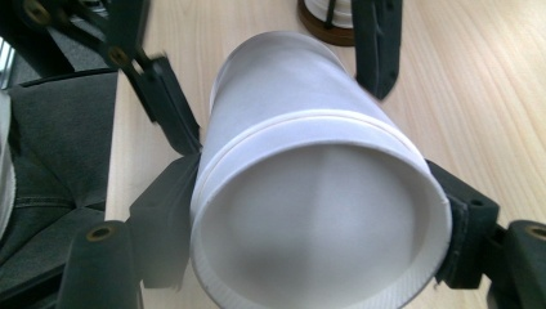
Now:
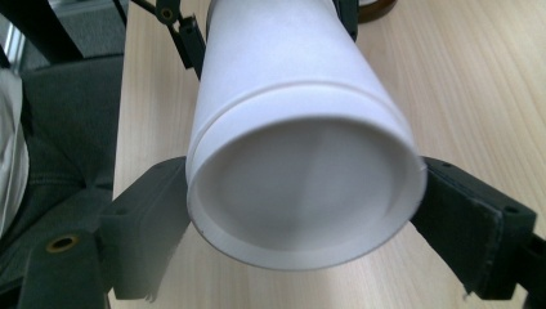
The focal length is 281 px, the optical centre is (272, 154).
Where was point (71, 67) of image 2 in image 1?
[62, 84]
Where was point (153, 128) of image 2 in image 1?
[148, 152]
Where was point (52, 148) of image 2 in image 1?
[40, 169]
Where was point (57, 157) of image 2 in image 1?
[46, 178]
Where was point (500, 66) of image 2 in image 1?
[498, 90]
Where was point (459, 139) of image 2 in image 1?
[460, 165]
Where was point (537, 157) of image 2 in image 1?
[539, 184]
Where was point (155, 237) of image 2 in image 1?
on the gripper
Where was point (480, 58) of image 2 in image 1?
[479, 82]
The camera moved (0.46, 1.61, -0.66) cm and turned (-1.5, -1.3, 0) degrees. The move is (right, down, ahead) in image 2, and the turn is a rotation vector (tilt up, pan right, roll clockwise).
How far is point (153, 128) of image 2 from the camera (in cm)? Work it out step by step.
In image 1: (148, 152)
Lens distortion: small
Without the rotation = (148, 152) rotated by (1.5, 1.3, 0) degrees = (155, 145)
Disparity in y = 145 - 128 = 17 px
Pixels from centre = 145 - 154 = -9 px
Depth = (focal length * move down - pixels from centre * move ahead) / disparity = (281 * 1.61 - (-9) * (-0.66)) / 17 = (452.41 - 5.94) / 17 = 446.47 / 17 = 26.3 cm
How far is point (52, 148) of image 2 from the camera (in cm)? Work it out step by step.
In image 1: (40, 169)
Lens distortion: small
Without the rotation = (40, 169) rotated by (1.5, 1.3, 0) degrees = (51, 161)
Disparity in y = 161 - 148 = 13 px
Pixels from centre = 161 - 154 = 7 px
Depth = (focal length * move down - pixels from centre * move ahead) / disparity = (281 * 1.61 - 7 * (-0.66)) / 13 = (452.41 - (-4.62)) / 13 = 457.03 / 13 = 35.2 cm
